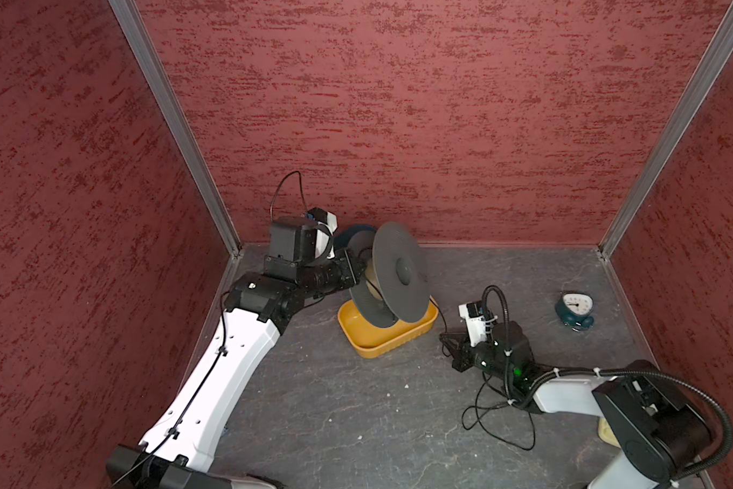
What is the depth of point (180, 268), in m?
0.986
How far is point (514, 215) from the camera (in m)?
1.178
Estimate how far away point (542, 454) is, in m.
0.845
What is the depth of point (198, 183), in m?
1.063
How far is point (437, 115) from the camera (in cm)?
92.8
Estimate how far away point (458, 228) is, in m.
1.219
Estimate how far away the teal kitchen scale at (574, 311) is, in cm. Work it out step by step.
Physical size ≈ 11.0 cm
Edge pixels: (574, 291), (574, 331)
Size in the image = 331 − 291 = 40 px
Focal length ≈ 390 px
Distance = focal length × physical size ÷ size in the image = 390 × 11.0 ÷ 40 = 107.2 cm
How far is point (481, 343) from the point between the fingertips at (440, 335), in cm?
11.4
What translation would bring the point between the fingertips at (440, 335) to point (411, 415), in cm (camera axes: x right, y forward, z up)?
-6.7, -1.0, -18.2
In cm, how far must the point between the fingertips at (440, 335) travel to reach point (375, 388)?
20.6
